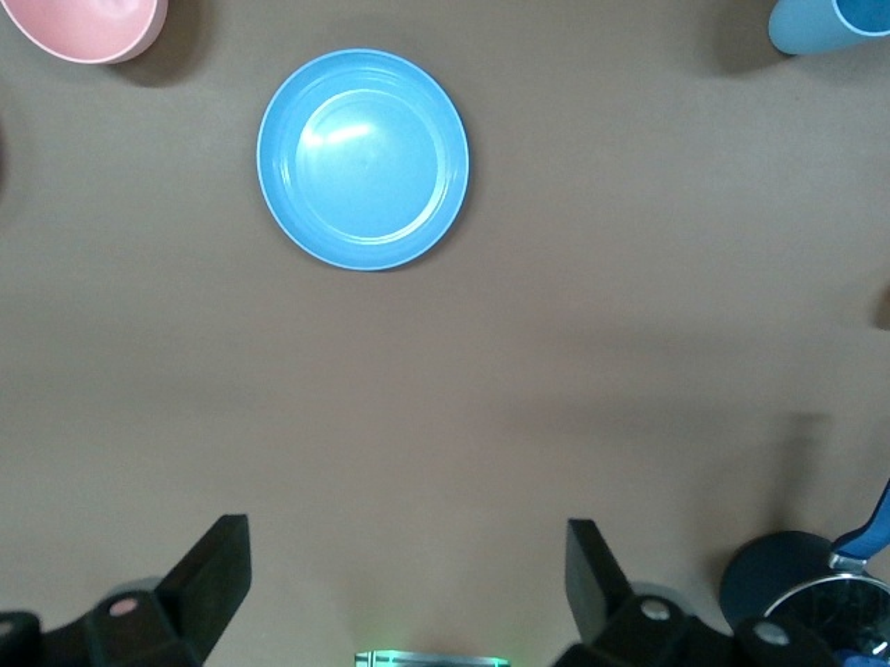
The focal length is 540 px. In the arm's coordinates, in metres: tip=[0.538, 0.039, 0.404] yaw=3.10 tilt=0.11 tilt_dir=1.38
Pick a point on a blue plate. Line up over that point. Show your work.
Blue plate: pixel (363, 153)
Going straight down, the gripper lands at: (440, 306)
Gap right in the picture ~ -0.072 m
Gap up in the picture ~ 0.151 m
Picture right, in the arm's axes = (cos(yaw), sin(yaw)) = (cos(3.10), sin(3.10)) = (-0.999, 0.042)
Picture up, in the arm's axes = (-sin(yaw), cos(yaw)) = (-0.042, -0.999)
Move = gap right * picture right + gap up * picture up = -0.072 * (-0.999, 0.042) + 0.151 * (-0.042, -0.999) = (0.066, -0.154) m
Target = tip + move = (0.538, 0.039) + (0.066, -0.154) = (0.604, -0.115) m
Length of the move = sqrt(0.066**2 + (-0.154)**2) = 0.168 m
Lined up already (within 0.02 m)? 0.168 >= 0.02, so no
